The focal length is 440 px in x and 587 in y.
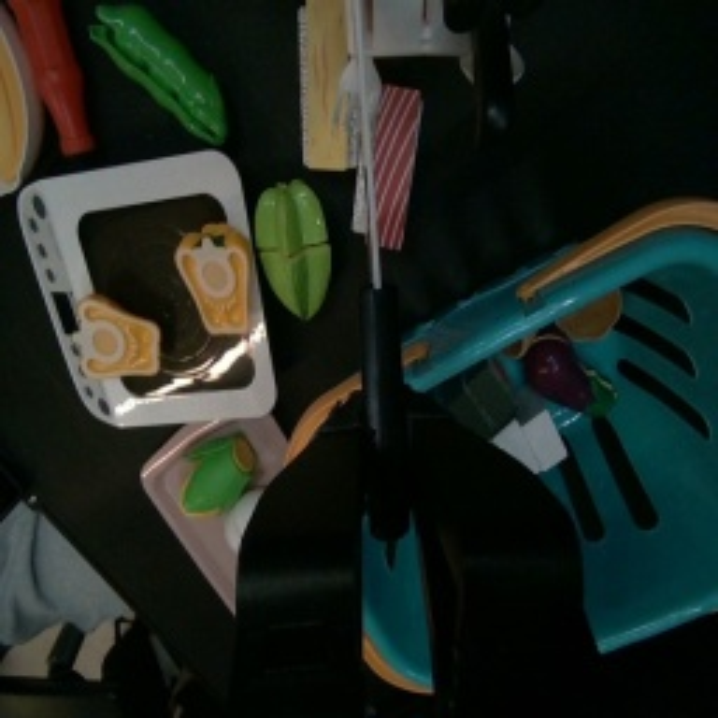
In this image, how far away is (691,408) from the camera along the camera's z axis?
0.902 feet

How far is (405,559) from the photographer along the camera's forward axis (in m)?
0.347

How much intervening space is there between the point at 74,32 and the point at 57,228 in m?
0.104

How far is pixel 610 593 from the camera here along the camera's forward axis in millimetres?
285

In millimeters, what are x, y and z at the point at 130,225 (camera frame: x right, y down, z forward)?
(-166, -74, 319)

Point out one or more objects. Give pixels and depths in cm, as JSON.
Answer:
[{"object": "white tray", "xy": [141, 281], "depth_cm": 33.3}, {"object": "teal basket", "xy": [576, 450], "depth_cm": 35.1}, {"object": "green pepper", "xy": [293, 248], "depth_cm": 30.0}]

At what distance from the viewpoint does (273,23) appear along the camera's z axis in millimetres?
295

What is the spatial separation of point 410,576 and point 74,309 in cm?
31.2

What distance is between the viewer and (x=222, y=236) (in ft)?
0.959

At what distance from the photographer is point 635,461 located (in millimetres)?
322

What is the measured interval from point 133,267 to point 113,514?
0.235 metres

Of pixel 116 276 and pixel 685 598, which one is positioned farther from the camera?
pixel 116 276

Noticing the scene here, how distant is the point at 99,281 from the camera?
1.104 ft

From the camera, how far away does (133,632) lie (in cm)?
166.5

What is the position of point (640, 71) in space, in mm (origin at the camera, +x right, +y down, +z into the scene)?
(185, -142, 285)

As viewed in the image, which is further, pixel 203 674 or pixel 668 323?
pixel 203 674

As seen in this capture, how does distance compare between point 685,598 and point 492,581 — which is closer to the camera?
point 492,581

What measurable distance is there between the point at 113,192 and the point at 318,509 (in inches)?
11.92
